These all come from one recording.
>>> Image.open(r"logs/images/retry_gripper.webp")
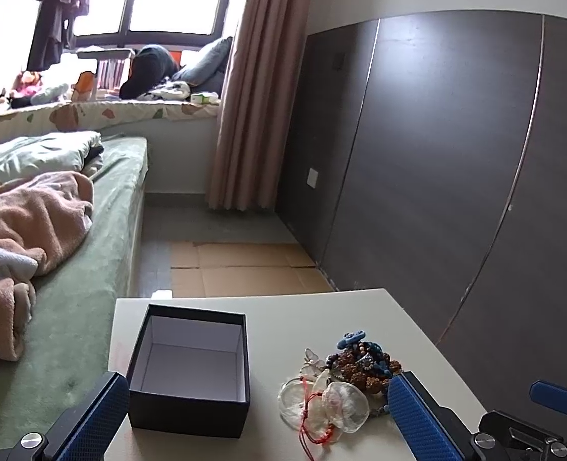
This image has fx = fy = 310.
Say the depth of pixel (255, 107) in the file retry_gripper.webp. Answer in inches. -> roughly 63.0in
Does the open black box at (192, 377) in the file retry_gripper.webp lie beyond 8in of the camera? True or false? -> true
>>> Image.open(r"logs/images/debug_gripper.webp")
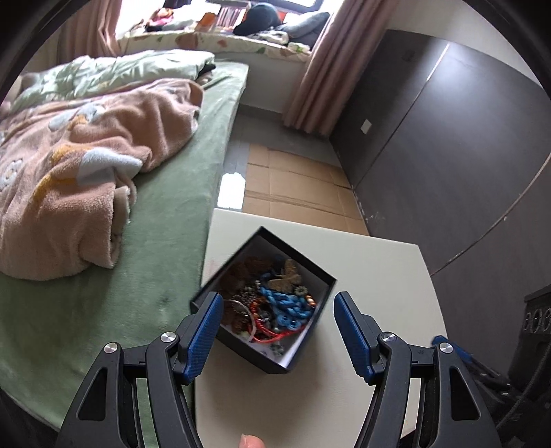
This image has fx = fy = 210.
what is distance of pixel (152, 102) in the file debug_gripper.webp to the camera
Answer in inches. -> roughly 11.5in
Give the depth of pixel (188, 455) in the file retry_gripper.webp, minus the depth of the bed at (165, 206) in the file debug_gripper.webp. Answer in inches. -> -2.7in
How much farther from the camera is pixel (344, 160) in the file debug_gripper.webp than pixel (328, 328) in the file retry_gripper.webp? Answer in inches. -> 39.6in
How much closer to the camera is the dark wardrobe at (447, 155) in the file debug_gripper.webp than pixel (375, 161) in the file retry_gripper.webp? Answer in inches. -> 20.0in
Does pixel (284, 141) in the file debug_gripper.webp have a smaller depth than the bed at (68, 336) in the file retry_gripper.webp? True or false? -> false
